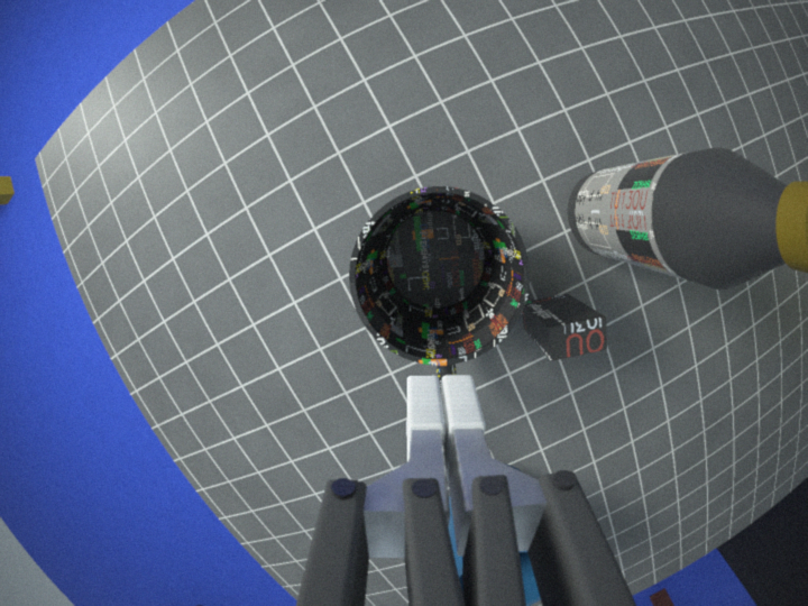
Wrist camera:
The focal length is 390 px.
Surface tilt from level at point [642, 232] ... 90 deg
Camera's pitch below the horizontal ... 77 deg
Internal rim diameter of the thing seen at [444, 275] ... 3.1 in
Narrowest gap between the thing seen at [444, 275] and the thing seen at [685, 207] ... 2.1 in
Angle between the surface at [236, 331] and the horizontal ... 0 deg
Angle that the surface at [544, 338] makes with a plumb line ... 1 deg
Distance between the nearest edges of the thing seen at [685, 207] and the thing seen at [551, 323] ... 1.3 in
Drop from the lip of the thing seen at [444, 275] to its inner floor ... 3.1 in
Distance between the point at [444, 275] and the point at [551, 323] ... 3.2 in
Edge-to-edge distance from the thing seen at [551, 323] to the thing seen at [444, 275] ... 0.9 in
